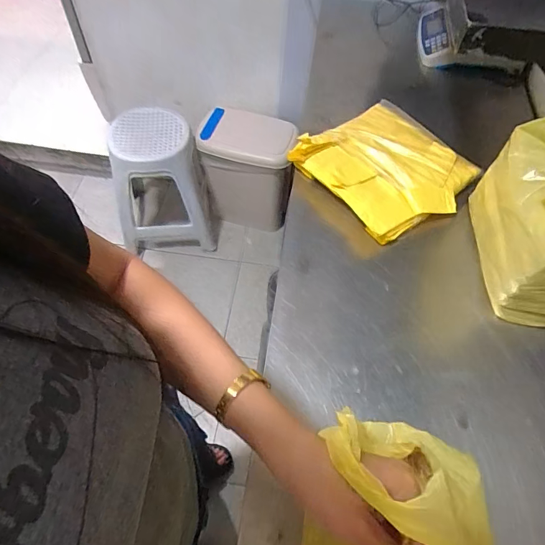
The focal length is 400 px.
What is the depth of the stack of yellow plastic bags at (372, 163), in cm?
74.7
